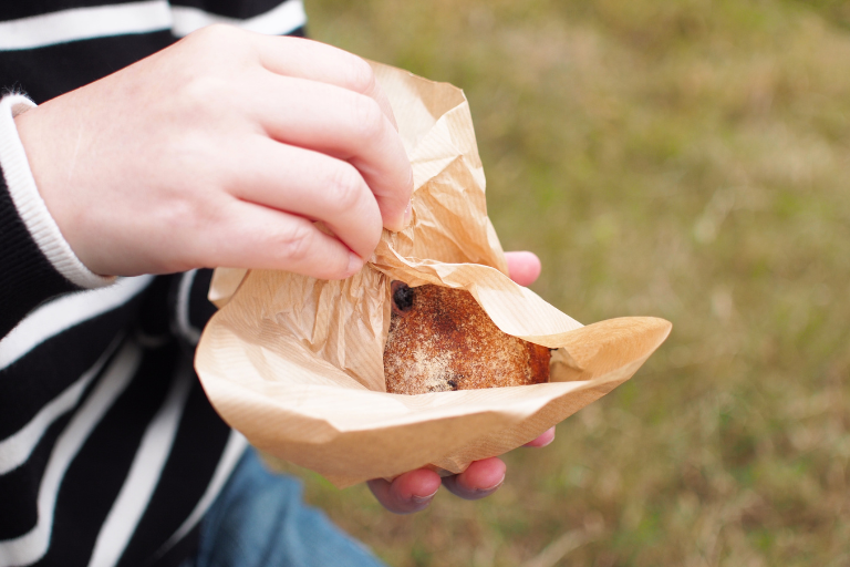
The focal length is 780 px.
For a two-finger grasp, how wide is the crumpled paper at pixel (344,326)? 5.7 inches
depth of the crumpled paper at pixel (344,326) 10.5 inches
